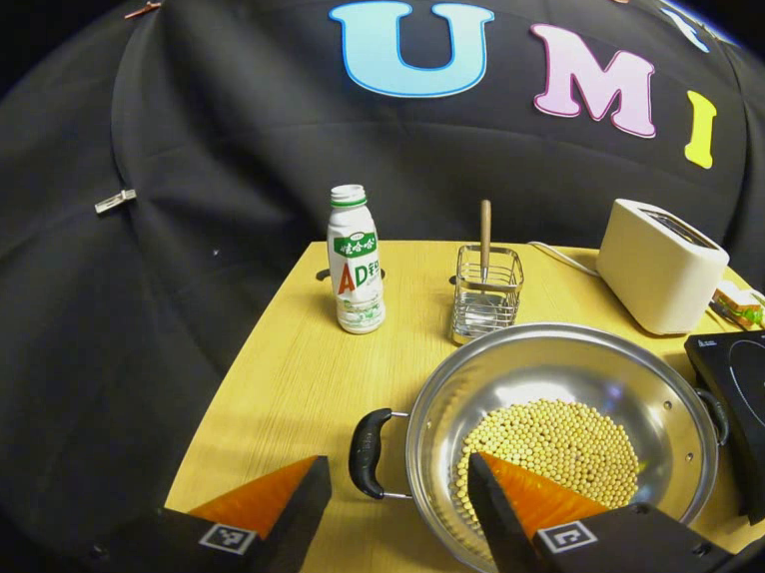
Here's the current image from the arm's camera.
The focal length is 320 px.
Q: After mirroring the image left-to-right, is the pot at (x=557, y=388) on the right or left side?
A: left
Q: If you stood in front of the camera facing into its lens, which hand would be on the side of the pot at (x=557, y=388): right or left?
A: left
